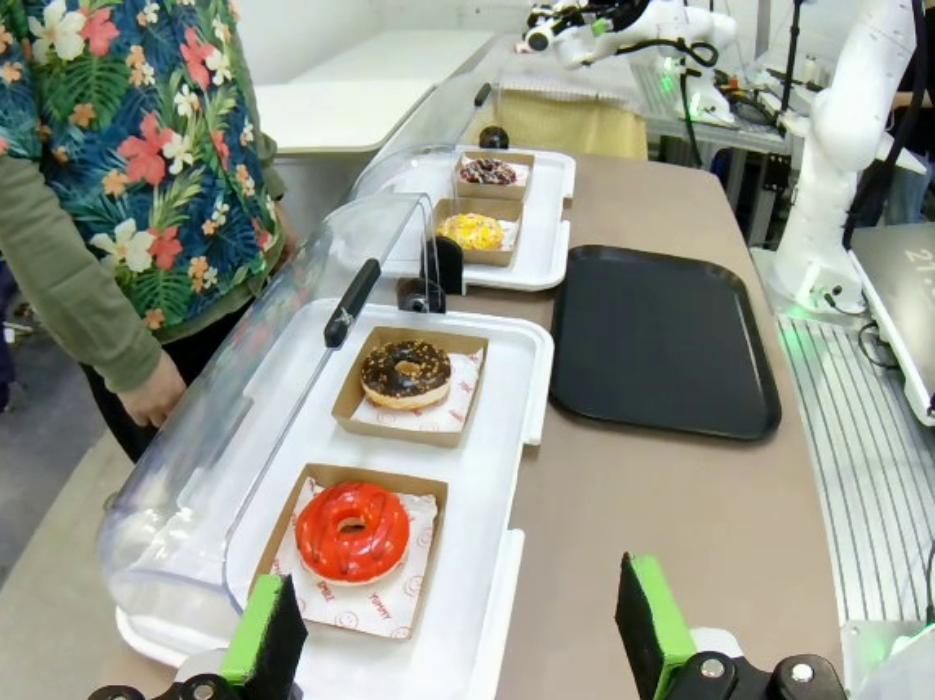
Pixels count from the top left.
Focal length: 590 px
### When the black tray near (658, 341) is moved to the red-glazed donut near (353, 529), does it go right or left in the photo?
Left.

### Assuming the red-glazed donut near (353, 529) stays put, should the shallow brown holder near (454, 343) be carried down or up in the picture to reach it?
Down.

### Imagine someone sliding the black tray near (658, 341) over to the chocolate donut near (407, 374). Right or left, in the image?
Left.

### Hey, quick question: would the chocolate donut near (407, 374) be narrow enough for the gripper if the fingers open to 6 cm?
No.

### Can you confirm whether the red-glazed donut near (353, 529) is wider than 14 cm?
No.

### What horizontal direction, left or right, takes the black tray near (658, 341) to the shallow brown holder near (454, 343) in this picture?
Left.

